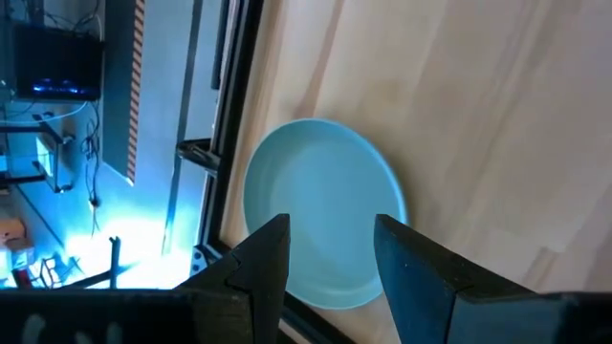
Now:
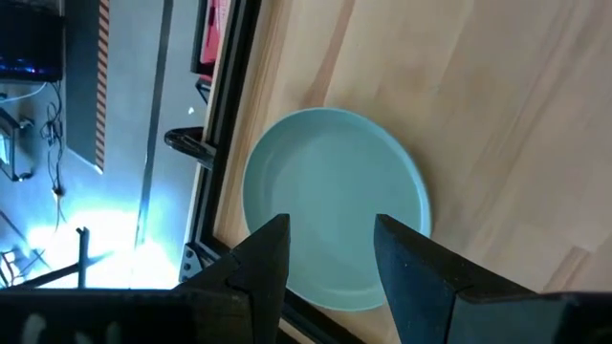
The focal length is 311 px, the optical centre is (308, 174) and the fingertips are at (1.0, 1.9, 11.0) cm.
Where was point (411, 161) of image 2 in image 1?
[387, 168]
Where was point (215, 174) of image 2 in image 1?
[220, 182]
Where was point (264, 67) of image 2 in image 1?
[261, 83]
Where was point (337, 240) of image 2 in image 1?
[330, 242]
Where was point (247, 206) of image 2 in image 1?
[247, 211]
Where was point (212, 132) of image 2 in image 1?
[217, 142]
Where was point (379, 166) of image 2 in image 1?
[363, 173]
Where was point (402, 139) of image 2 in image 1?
[382, 149]
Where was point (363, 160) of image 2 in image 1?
[349, 167]
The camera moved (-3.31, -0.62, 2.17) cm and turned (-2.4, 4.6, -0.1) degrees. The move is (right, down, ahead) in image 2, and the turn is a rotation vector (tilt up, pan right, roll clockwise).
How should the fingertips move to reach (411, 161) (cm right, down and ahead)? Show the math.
Match in image 1: (387, 168)
Lens distortion: small
With the camera's turn undone = (387, 168) rotated by (2.4, -4.6, 0.1) degrees = (361, 155)
Disparity in x = 361 - 411 = -50 px
Pixels from centre = 361 - 308 = 53 px
Depth = (focal length · move right - pixels from centre · move ahead) / disparity = (311 · (-3.31) - 53 · 2.17) / (-50) = (-1029.41 - 115.01) / (-50) = -1144.42 / (-50) = 22.9 cm
Right of the camera = (x - centre x) · depth / focal length = (411 - 308) · 22.9 / 311 = 7.6 cm
Down from the camera = (y - centre y) · depth / focal length = (161 - 174) · 22.9 / 311 = -1.0 cm
From the fingertips = (right, down, depth) - fingertips = (7.6, -1.0, 22.9) - (1.0, 1.9, 11.0) = (6.6, -2.9, 11.9) cm
If I closed now, would that point be between the fingertips? no
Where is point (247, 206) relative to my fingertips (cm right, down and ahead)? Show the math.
Match in image 1: (247, 211)
Lens distortion: small
With the camera's turn undone = (247, 211) rotated by (2.4, -4.6, 0.1) degrees = (221, 198)
Disparity in x = 221 - 247 = -26 px
Pixels from centre = 221 - 308 = -87 px
Depth = (focal length · move right - pixels from centre · move ahead) / disparity = (311 · (-3.31) - (-87) · 2.17) / (-26) = (-1029.41 - (-188.79)) / (-26) = -840.62 / (-26) = 32.3 cm
Right of the camera = (x - centre x) · depth / focal length = (247 - 308) · 32.3 / 311 = -6.3 cm
Down from the camera = (y - centre y) · depth / focal length = (206 - 174) · 32.3 / 311 = 3.3 cm
From the fingertips = (right, down, depth) - fingertips = (-6.3, 3.3, 32.3) - (1.0, 1.9, 11.0) = (-7.3, 1.4, 21.3) cm
If I closed now, would that point be between the fingertips? no
